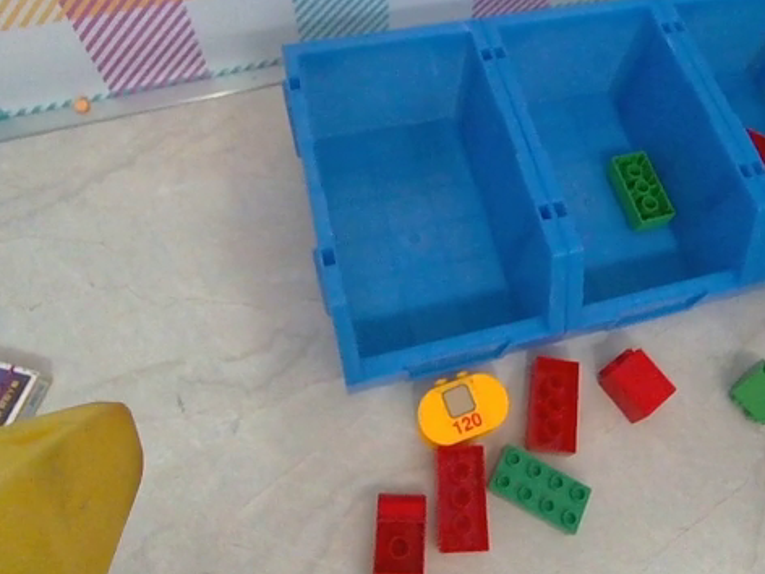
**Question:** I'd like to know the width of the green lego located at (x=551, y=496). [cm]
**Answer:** about 3 centimetres

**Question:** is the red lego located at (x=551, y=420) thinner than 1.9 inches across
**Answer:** yes

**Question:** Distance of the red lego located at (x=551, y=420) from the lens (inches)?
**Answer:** about 17 inches

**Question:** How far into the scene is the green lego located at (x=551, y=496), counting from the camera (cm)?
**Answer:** about 42 centimetres

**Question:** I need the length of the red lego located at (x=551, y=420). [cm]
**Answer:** about 6 centimetres

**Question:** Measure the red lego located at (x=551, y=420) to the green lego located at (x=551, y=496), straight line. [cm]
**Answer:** about 5 centimetres

